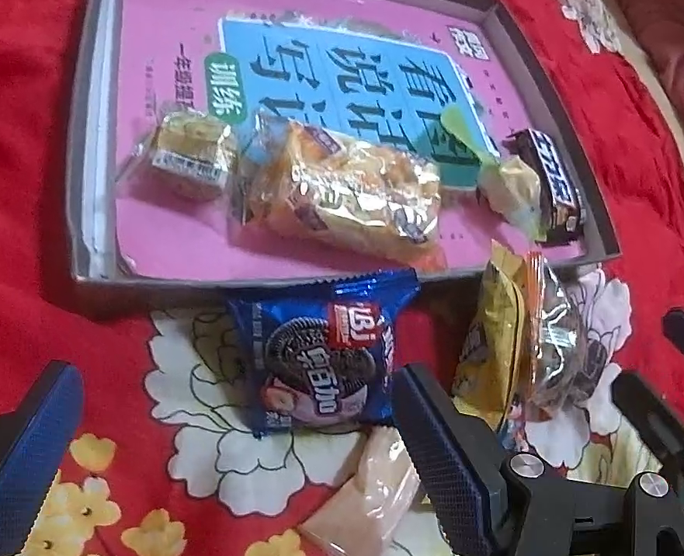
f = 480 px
[INFO] range to point 32,235: 16.2 cm
[INFO] point 630,227 depth from viewpoint: 34.8 cm
[INFO] closer to camera (point 229,91 vs point 634,89): point 229,91
[INFO] farther from lens, point 512,136 or point 537,327: point 512,136
[INFO] point 529,429 depth: 23.8 cm
[INFO] d(point 634,89, point 512,136): 32.1 cm
